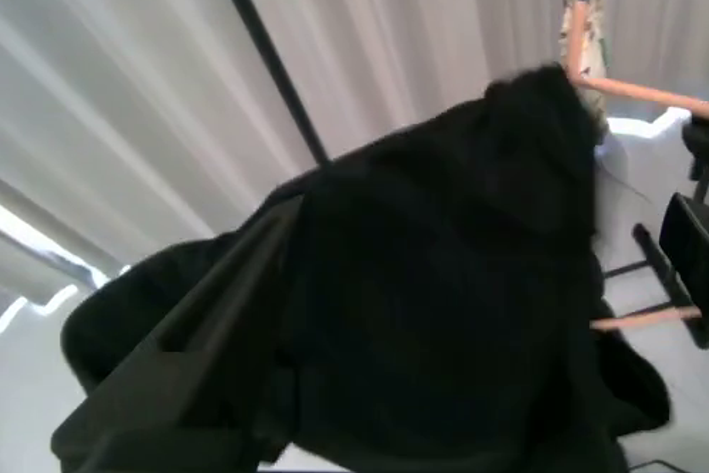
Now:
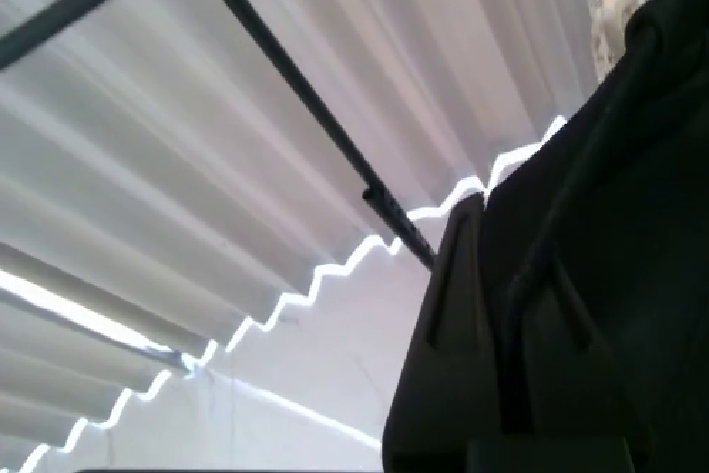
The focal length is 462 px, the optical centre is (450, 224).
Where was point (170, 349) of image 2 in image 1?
[83, 264]
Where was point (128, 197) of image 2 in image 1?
[72, 109]
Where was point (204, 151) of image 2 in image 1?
[164, 85]
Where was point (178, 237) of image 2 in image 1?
[117, 161]
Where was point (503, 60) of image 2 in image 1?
[479, 74]
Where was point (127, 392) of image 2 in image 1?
[21, 301]
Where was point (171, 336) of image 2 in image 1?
[85, 255]
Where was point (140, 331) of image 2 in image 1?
[52, 243]
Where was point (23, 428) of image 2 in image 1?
out of view
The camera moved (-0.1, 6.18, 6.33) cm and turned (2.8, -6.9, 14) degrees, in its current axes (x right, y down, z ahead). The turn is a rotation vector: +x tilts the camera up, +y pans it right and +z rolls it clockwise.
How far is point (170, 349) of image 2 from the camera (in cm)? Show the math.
In image 1: (83, 264)
Lens distortion: too large to triangulate
Depth by eye ≈ 156.8 cm
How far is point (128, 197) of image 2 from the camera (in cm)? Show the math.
In image 1: (72, 109)
Lens distortion: too large to triangulate
Depth by eye ≈ 117.1 cm
